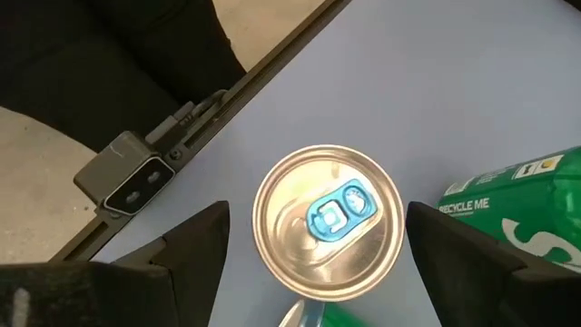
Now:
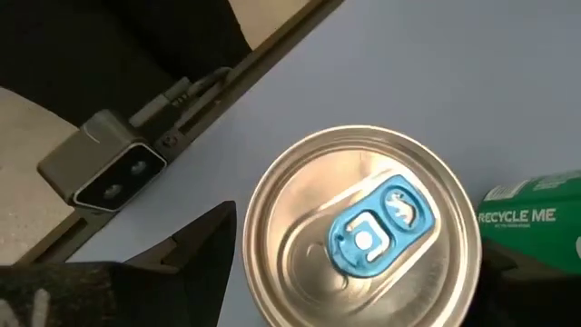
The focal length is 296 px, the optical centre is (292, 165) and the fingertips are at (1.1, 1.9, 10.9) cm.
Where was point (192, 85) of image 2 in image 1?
[196, 107]
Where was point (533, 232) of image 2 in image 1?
[474, 217]
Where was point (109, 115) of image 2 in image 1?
[130, 135]
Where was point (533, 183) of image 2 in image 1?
[477, 179]
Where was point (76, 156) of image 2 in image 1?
[105, 169]
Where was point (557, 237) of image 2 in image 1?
[490, 219]
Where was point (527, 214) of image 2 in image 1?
[472, 204]
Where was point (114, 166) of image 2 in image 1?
[135, 176]
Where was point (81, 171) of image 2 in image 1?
[109, 181]
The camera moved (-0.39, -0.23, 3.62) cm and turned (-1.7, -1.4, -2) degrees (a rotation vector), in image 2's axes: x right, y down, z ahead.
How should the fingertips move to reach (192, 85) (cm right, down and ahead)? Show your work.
In image 1: (196, 107)
Lens distortion: small, but the point shifts too little to triangulate reliably
Depth: about 17.8 cm
Right of the camera = (x - centre x) * depth / focal length = (192 - 292) * 17.8 / 296 = -6.0 cm
Down from the camera = (y - centre y) * depth / focal length = (85 - 165) * 17.8 / 296 = -4.8 cm
From the fingertips = (right, down, depth) - fingertips = (-6.0, -4.8, 17.8) - (1.1, 1.9, 10.9) = (-7.1, -6.7, 6.9) cm
Between the fingers? no
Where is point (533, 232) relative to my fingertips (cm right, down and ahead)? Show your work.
In image 1: (474, 217)
Lens distortion: small
With the camera's turn undone = (474, 217) rotated by (1.7, 1.4, 2) degrees = (481, 215)
Parallax in x = 481 - 533 = -52 px
Pixels from centre = 481 - 292 = 189 px
Depth = (focal length * move right - pixels from centre * move ahead) / parallax = (296 * (-0.39) - 189 * 3.62) / (-52) = (-115.44 - 684.18) / (-52) = -799.62 / (-52) = 15.4 cm
Right of the camera: about 12.7 cm
Down from the camera: about 3.5 cm
From the fingertips = (right, down, depth) - fingertips = (12.7, 3.5, 15.4) - (1.1, 1.9, 10.9) = (11.6, 1.6, 4.5) cm
Between the fingers? no
